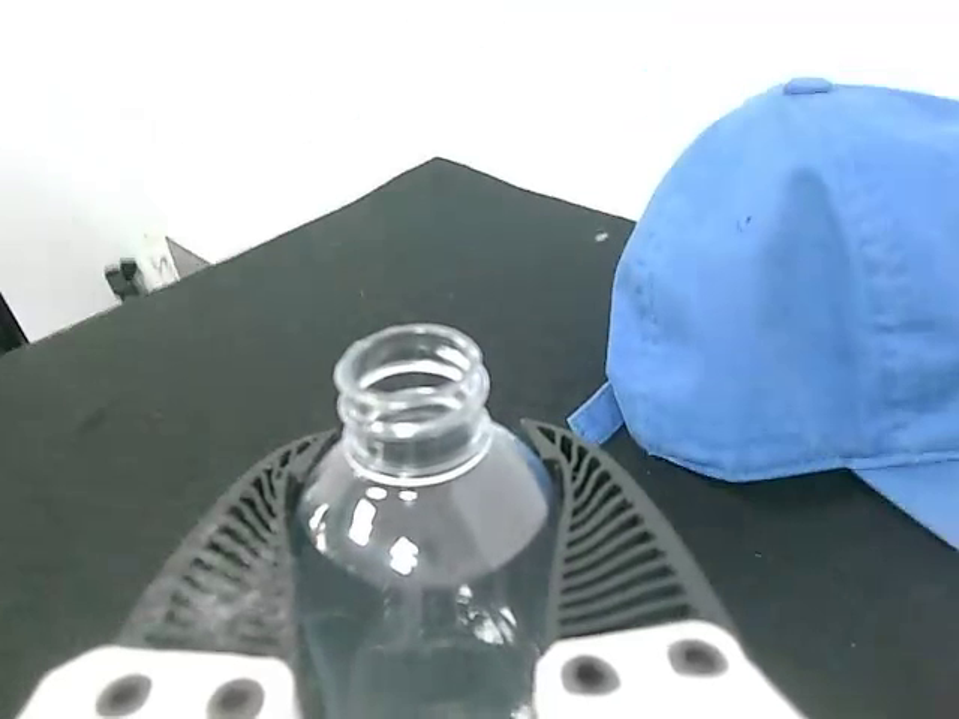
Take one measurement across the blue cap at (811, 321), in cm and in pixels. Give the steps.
True size ≈ 13.1 cm
Edge pixels: (766, 479), (880, 88)
Apparent size = √((880 − 766)² + (479 − 88)²) = 407 px
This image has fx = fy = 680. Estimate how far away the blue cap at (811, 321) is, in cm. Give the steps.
Distance = focal length × true size ÷ apparent size = 680 × 13.1 ÷ 407 = 21.9 cm
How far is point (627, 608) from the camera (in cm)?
9.0
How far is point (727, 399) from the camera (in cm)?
21.9
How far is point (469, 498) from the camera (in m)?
0.105
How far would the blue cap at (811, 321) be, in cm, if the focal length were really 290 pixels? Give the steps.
Distance = focal length × true size ÷ apparent size = 290 × 13.1 ÷ 407 = 9.3 cm
